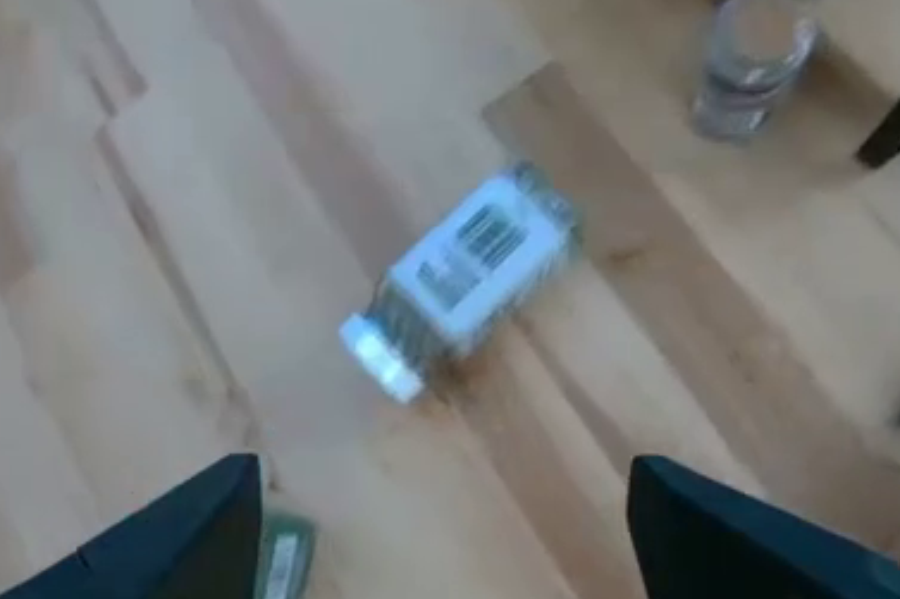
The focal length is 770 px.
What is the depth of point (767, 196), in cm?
33.4
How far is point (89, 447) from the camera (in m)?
0.392
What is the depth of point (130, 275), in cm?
40.4
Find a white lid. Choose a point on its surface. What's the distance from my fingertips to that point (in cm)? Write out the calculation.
Where the fingertips would meet: at (451, 484), depth: about 10.9 cm
White lid: at (371, 349), depth: about 32.0 cm
Ahead = object depth - fingertip depth = 32.0 - 10.9 = 21.1 cm
Right of the fingertips: about -1.3 cm
Down from the fingertips: about -2.0 cm
Total distance = sqrt(ahead^2 + right^2 + down^2) = sqrt(21.1^2 + (-1.3)^2 + (-2.0)^2) = 21.2 cm
